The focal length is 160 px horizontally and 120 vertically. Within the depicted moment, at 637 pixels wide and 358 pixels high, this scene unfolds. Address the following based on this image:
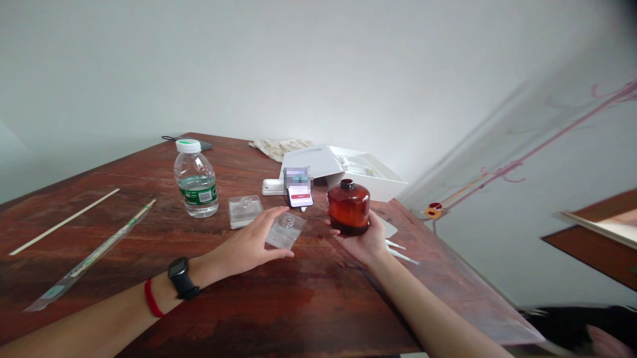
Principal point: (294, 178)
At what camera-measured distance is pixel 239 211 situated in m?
0.33

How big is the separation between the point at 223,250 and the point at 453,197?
4.748 feet

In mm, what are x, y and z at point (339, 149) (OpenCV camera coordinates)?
(211, -183, 726)

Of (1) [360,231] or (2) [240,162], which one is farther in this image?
(2) [240,162]

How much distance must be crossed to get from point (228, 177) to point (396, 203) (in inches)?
23.90

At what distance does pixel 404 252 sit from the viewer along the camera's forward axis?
369mm

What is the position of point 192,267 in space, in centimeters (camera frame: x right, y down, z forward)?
(-13.2, 15.4, 20.3)

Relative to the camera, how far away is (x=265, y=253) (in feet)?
0.84

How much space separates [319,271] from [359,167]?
1.692 ft

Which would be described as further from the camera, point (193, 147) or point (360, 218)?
point (360, 218)

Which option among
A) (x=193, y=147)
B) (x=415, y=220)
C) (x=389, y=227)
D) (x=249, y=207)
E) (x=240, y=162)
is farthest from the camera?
(x=240, y=162)

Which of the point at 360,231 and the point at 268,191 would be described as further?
the point at 268,191

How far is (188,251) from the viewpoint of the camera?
0.28 meters

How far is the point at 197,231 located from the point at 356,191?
328 mm

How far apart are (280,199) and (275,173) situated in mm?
190

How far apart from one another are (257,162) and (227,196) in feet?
0.97

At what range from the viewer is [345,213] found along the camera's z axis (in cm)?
27.9

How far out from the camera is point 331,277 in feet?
0.93

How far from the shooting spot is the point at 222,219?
1.171ft

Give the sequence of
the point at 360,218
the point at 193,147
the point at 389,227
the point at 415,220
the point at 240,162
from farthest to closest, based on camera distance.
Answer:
1. the point at 240,162
2. the point at 415,220
3. the point at 389,227
4. the point at 360,218
5. the point at 193,147

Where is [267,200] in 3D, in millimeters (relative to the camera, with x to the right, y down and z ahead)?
(-77, 84, 447)

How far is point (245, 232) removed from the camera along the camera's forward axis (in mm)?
261

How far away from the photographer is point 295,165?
0.56 meters
